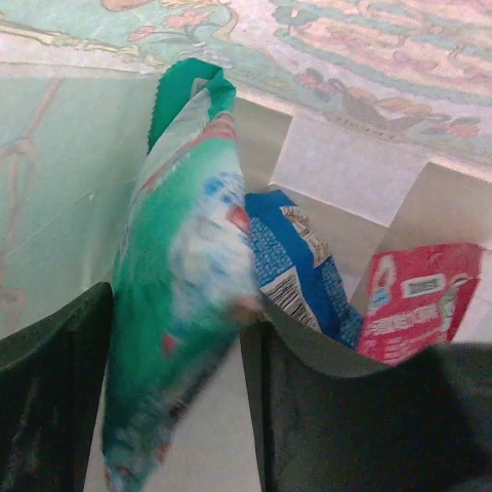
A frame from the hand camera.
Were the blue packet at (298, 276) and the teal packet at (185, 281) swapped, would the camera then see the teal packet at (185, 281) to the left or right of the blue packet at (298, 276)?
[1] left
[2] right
2
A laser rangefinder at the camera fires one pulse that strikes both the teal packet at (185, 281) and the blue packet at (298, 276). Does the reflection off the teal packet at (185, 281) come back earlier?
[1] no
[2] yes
2
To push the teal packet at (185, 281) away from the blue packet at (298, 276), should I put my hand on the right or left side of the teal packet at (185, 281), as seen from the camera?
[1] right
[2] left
1
